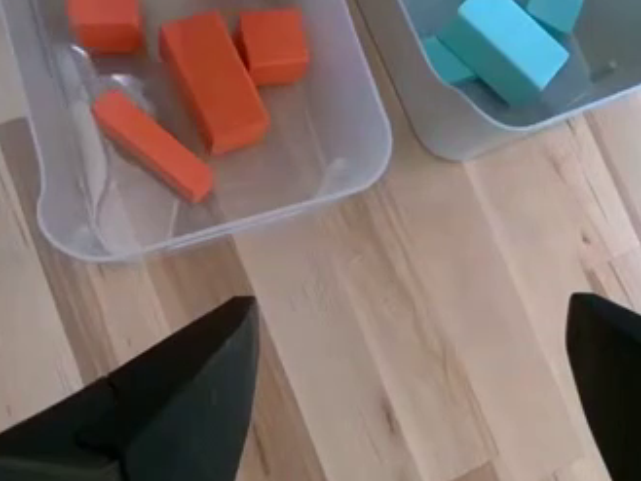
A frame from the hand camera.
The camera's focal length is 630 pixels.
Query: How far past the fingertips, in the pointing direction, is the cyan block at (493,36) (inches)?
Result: 9.6 in
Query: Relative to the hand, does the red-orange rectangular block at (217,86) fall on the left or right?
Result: left
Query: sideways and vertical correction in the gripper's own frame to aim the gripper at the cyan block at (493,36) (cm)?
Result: 5.7 cm right / 2.6 cm up
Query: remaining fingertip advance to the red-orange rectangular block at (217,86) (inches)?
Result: 8.0 in
